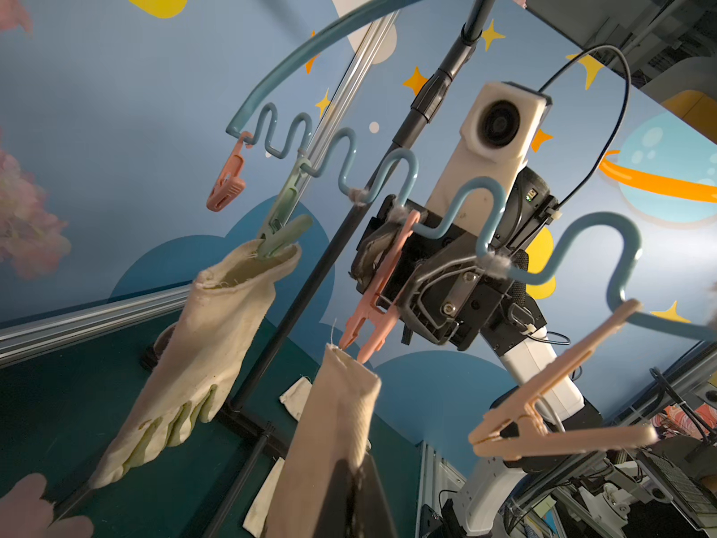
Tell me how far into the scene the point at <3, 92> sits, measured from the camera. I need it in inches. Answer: about 10.7 inches
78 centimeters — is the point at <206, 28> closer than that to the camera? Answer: yep
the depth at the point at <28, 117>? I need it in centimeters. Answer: about 29.5 centimeters
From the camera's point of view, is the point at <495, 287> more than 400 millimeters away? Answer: nope
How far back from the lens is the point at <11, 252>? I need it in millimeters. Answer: about 257 millimeters
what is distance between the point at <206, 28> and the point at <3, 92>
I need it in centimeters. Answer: about 22.7 centimeters
